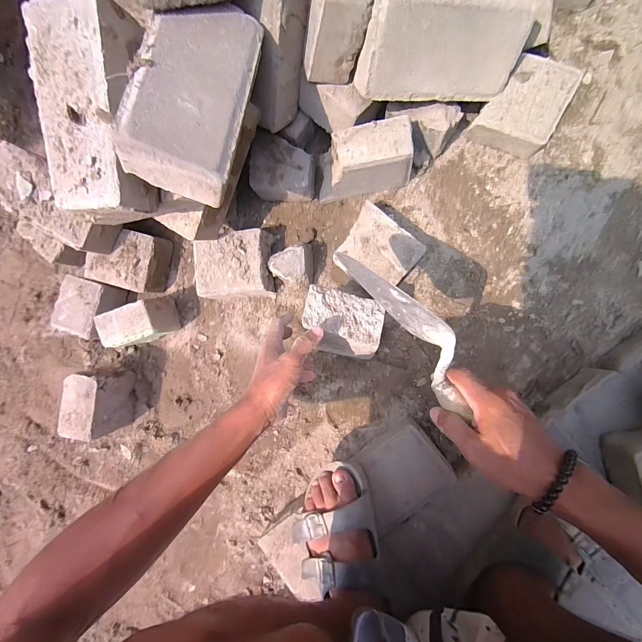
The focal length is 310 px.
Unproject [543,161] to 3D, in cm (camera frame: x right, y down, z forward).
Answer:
(35.7, -25.6, 49.0)

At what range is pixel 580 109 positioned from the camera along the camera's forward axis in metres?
0.48

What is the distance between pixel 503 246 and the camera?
0.50 m

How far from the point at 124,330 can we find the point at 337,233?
1.342ft

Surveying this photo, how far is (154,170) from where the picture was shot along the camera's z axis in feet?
1.06

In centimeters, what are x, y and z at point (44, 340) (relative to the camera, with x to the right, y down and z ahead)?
(-57.2, 4.0, 63.2)

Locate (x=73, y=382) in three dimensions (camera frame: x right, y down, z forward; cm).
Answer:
(-42.0, 10.4, 51.8)

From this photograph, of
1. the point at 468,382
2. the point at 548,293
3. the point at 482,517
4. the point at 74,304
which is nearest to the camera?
the point at 468,382

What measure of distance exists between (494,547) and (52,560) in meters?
0.50

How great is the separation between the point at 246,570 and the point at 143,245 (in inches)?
24.37

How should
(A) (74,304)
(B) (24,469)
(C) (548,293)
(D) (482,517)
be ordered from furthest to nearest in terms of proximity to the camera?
(B) (24,469) > (A) (74,304) > (C) (548,293) > (D) (482,517)

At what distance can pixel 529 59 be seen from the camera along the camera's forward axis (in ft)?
1.41

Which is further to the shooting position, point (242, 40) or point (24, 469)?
point (24, 469)

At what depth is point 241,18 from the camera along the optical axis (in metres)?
0.34

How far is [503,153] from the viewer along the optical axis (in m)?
0.50

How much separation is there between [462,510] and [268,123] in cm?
63.6

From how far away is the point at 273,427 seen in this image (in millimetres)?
566

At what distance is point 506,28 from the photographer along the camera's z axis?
37.7 cm

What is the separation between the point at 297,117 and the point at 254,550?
0.75 metres

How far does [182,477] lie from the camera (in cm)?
28.6

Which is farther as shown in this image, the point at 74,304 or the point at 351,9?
the point at 74,304

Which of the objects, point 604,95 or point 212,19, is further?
point 604,95

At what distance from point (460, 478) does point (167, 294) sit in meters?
0.60
